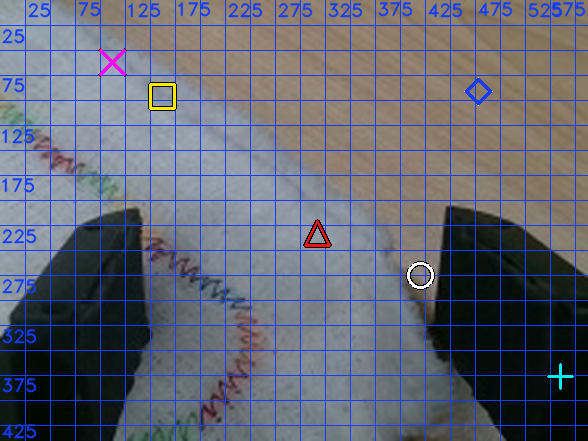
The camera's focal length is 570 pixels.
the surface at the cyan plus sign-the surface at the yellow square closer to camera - the surface at the cyan plus sign
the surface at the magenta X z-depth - 11 centimeters
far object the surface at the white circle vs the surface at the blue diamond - the surface at the blue diamond
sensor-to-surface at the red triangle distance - 9 centimeters
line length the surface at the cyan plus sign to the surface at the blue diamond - 8 centimeters
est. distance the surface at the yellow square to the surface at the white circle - 6 centimeters
